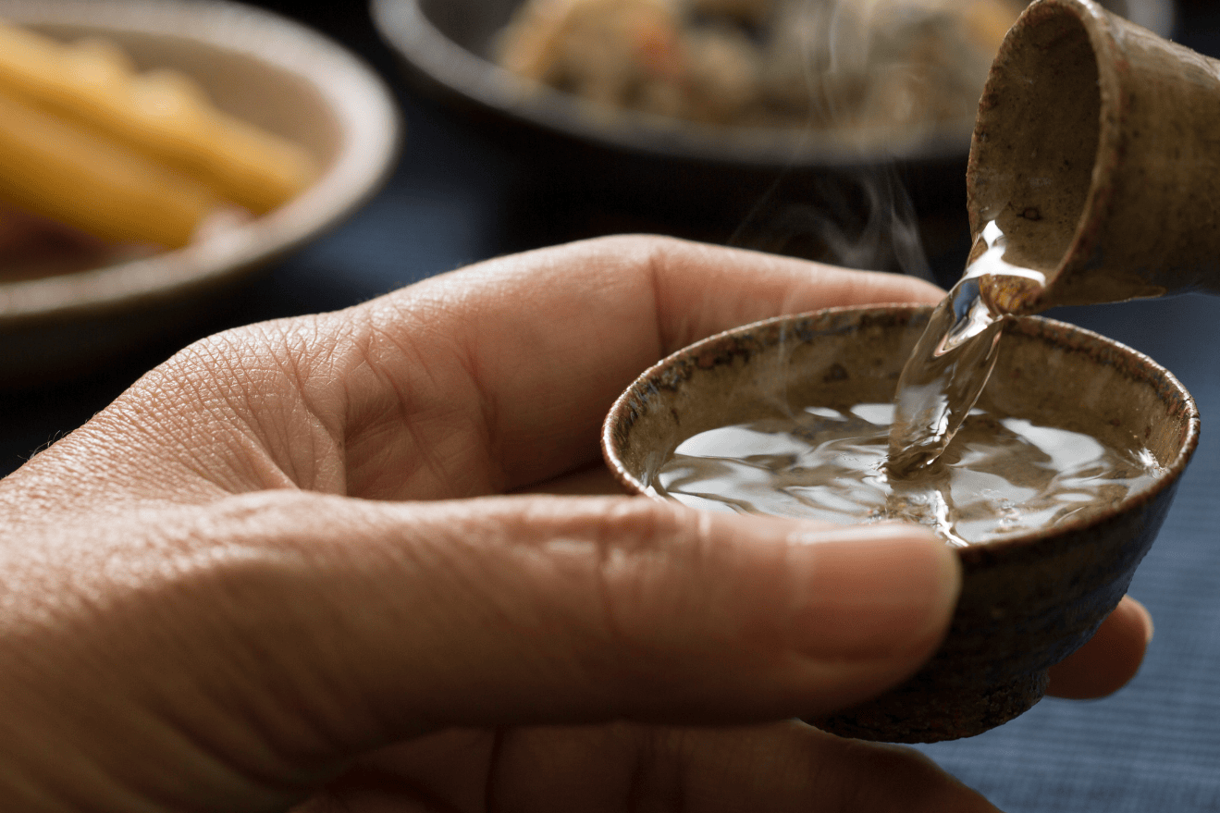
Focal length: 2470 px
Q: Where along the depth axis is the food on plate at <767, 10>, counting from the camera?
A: 43.8 centimetres
